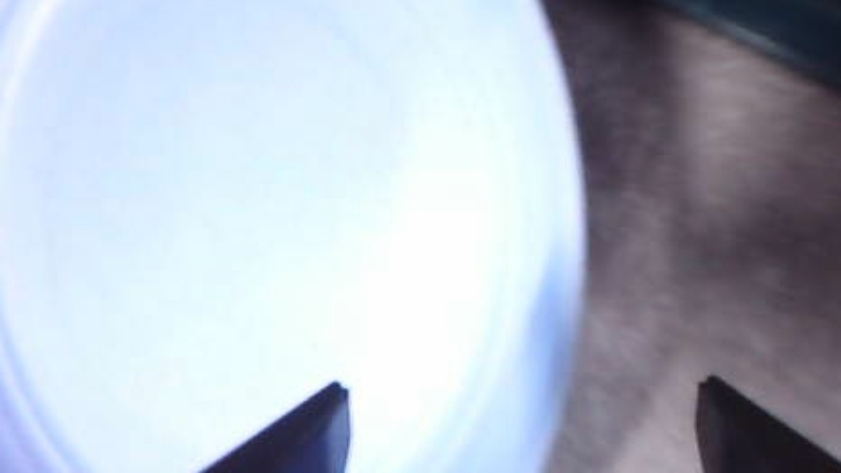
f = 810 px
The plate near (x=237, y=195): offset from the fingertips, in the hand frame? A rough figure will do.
left: 3 in / up: 0 in / forward: 3 in
